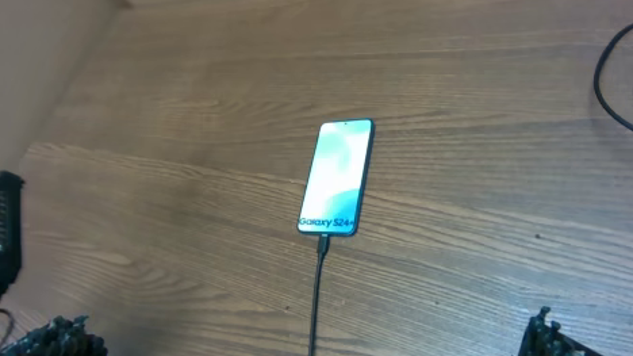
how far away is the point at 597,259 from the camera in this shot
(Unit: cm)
39.7 centimeters
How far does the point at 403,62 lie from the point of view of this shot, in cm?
60.3 centimeters
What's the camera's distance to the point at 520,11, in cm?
56.5 centimeters
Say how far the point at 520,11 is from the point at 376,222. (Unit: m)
0.331 meters
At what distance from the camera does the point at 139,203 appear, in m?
0.686 meters
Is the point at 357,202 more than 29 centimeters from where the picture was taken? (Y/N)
Y
